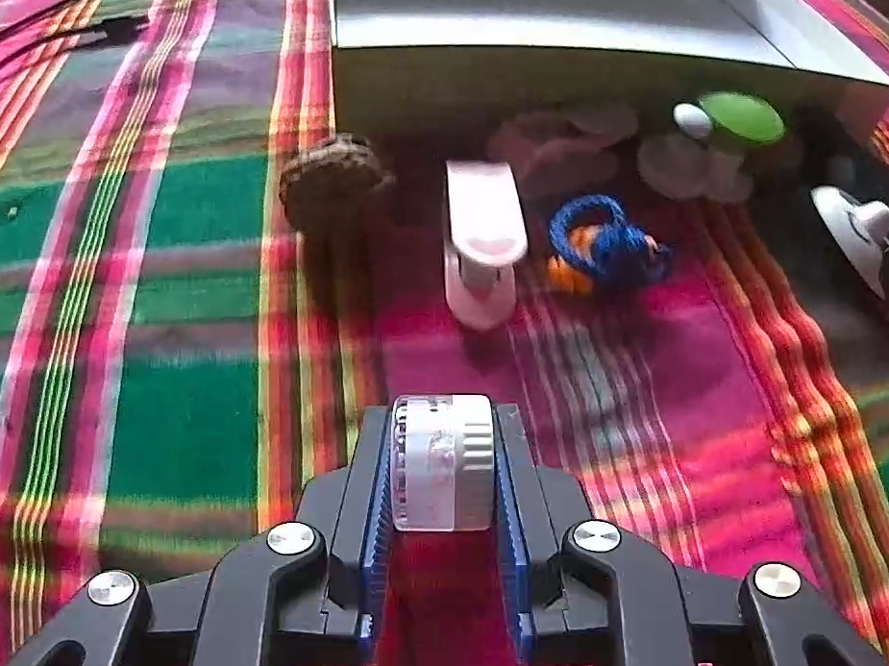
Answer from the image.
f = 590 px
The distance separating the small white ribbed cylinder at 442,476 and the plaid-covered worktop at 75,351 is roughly 10 centimeters.
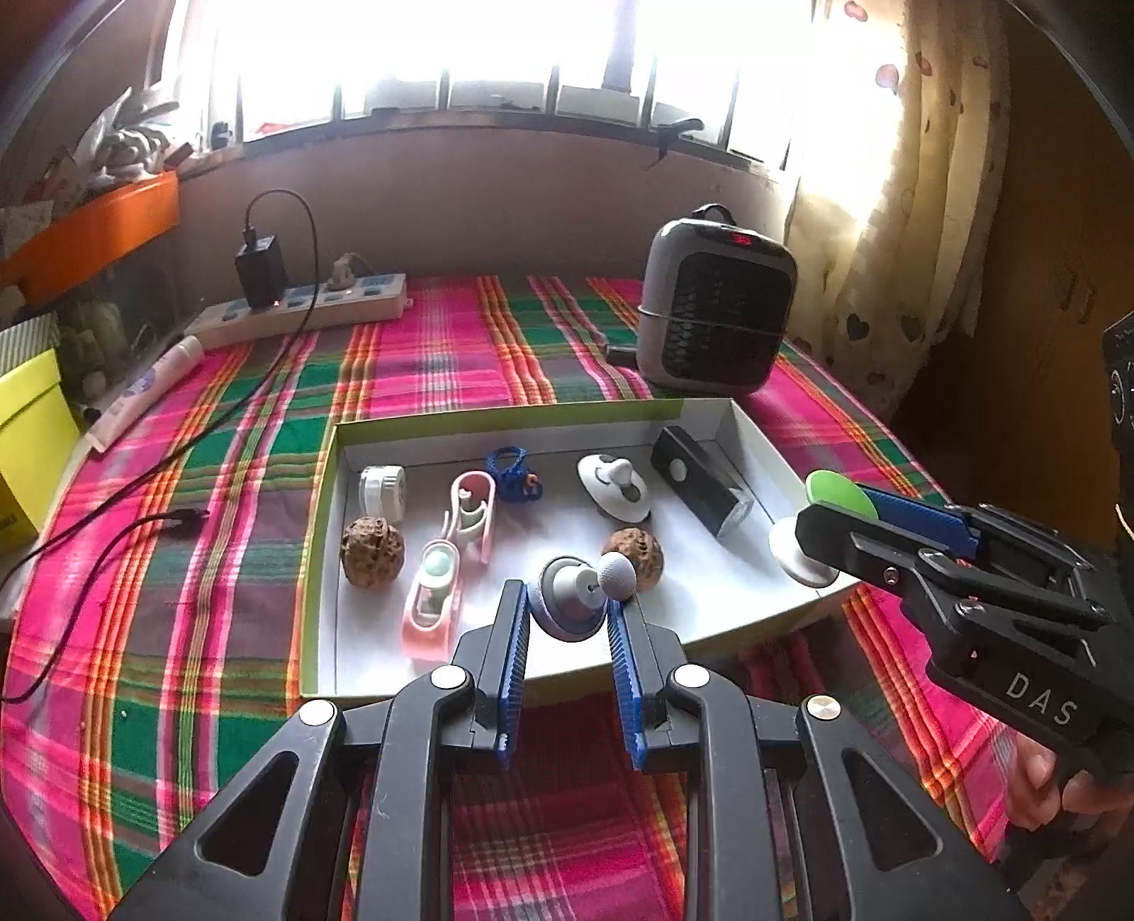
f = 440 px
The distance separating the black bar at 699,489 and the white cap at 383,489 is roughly 16 centimeters.
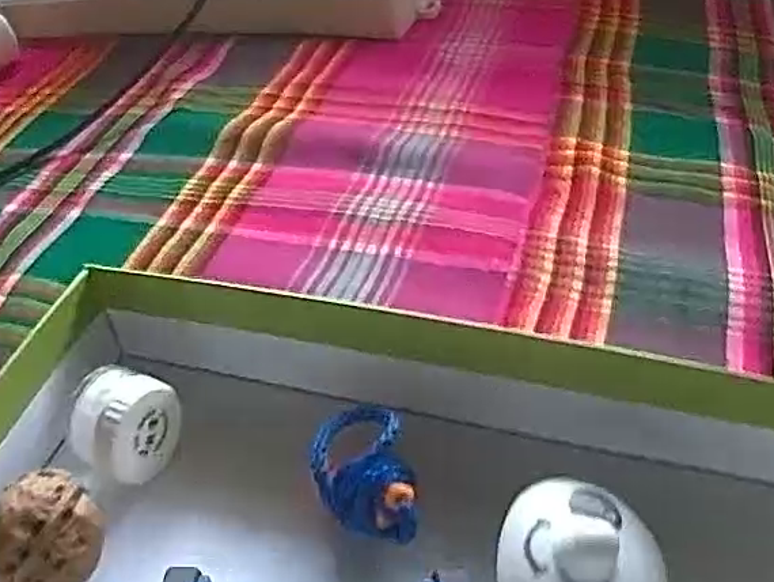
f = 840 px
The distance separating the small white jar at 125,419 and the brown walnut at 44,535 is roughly 4 centimeters.
